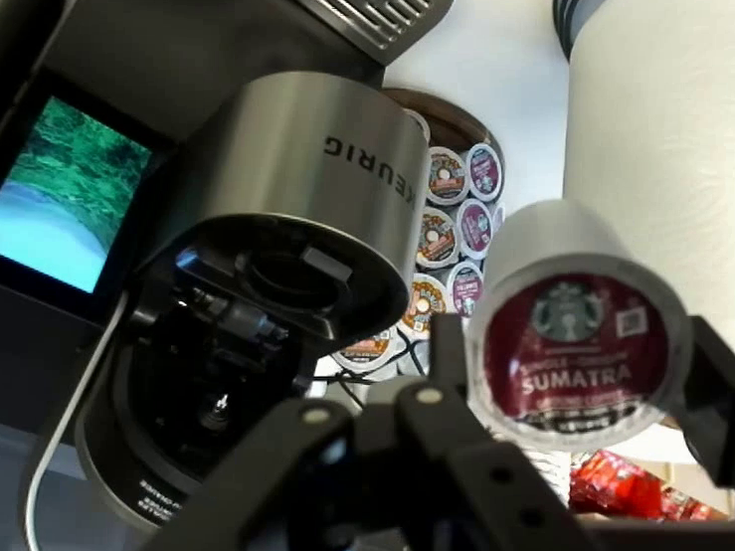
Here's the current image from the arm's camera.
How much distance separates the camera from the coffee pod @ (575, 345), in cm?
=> Approx. 15.3 centimeters.
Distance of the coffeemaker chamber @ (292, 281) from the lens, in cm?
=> Approx. 39.0 centimeters.
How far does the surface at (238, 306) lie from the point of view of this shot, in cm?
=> Approx. 40.3 centimeters.
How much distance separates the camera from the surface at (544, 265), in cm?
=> Approx. 14.6 centimeters.
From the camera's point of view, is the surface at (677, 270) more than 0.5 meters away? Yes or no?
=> No.
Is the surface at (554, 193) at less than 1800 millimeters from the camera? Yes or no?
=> Yes.
